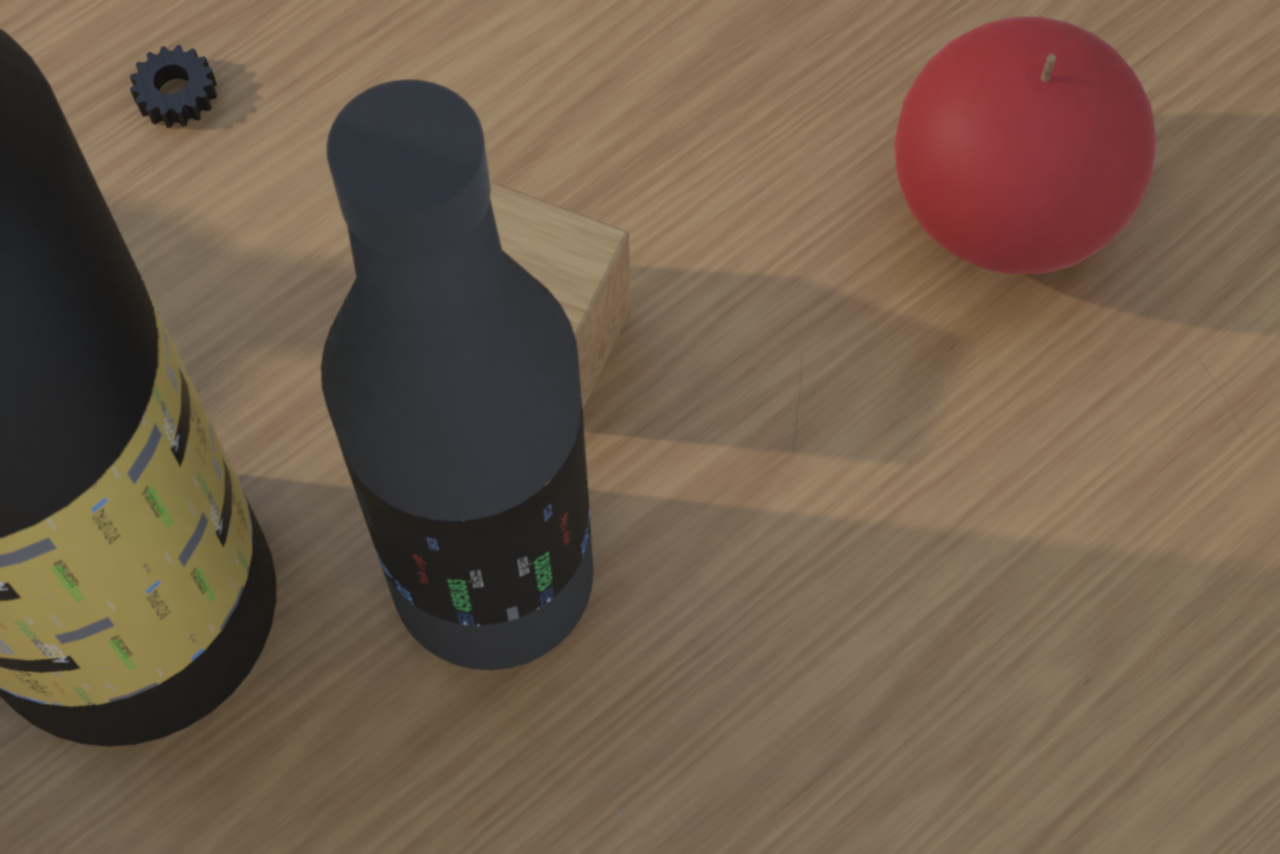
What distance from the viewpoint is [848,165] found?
0.65 meters

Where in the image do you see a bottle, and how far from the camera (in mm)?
[454, 389], 428 mm

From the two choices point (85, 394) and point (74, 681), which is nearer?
point (85, 394)

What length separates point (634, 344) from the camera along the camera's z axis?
0.62 meters

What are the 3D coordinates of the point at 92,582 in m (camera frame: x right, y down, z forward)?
(-0.128, 0.036, 0.462)

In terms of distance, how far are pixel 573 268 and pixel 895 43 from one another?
163 millimetres

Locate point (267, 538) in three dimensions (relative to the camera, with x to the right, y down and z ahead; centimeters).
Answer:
(-11.1, 3.3, 59.1)

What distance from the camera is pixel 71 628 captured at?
0.48 meters

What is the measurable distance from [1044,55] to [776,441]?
0.454ft

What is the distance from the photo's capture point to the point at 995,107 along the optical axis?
571 mm

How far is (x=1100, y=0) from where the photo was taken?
2.205ft

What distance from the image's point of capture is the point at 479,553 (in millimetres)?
489

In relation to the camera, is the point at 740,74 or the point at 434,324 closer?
the point at 434,324

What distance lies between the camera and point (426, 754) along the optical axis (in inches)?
22.19

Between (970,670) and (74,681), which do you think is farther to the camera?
(970,670)

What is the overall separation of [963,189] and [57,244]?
29.2 centimetres

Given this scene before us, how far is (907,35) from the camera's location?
0.67 m

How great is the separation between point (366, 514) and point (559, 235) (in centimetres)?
11.7
